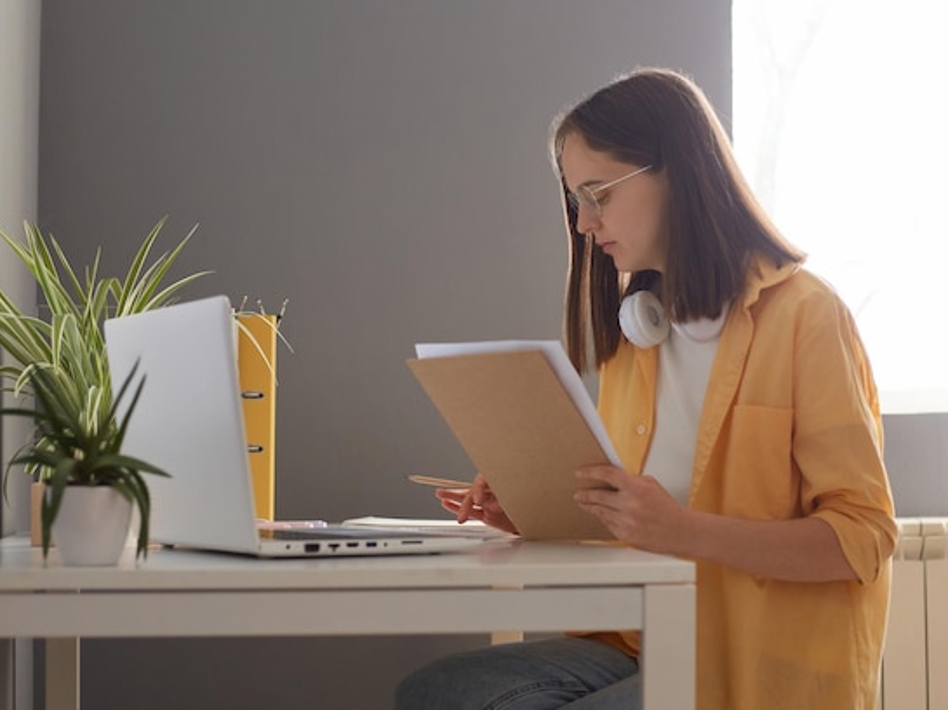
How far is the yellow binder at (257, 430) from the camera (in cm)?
208.4
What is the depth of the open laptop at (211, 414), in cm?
144.0
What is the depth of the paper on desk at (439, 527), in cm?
207.6
